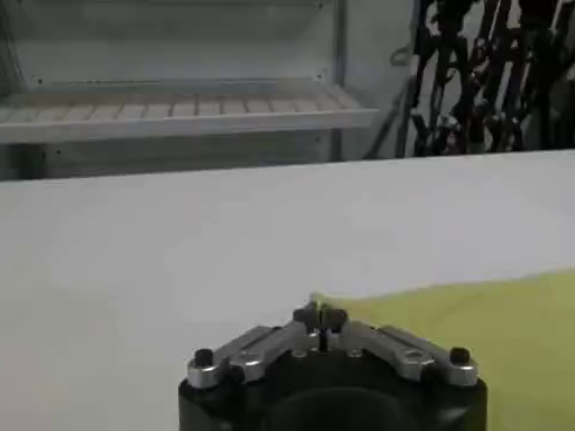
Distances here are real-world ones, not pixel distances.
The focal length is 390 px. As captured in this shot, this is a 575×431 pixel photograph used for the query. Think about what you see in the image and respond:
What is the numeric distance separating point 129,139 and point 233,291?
40.59 inches

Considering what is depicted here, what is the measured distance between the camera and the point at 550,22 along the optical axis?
1087mm

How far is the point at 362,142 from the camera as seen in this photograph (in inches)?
53.99

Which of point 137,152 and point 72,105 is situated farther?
point 137,152

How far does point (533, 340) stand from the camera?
0.726 feet

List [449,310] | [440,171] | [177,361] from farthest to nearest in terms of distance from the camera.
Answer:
[440,171] > [449,310] > [177,361]

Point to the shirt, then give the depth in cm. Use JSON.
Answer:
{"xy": [553, 339], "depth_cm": 22.2}

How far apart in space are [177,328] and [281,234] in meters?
0.122

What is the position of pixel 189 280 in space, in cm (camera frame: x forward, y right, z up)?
(27.0, -6.8, -4.5)

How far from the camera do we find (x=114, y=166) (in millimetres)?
1186

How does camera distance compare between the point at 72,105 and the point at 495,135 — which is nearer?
the point at 72,105

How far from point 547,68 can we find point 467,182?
1175mm

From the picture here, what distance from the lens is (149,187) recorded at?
396 millimetres

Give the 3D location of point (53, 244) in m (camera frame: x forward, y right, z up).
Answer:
(0.308, -0.185, -0.023)

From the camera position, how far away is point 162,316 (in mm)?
240

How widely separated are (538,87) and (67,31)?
4.607ft

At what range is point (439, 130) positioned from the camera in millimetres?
1049

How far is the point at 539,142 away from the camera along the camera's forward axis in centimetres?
130.3
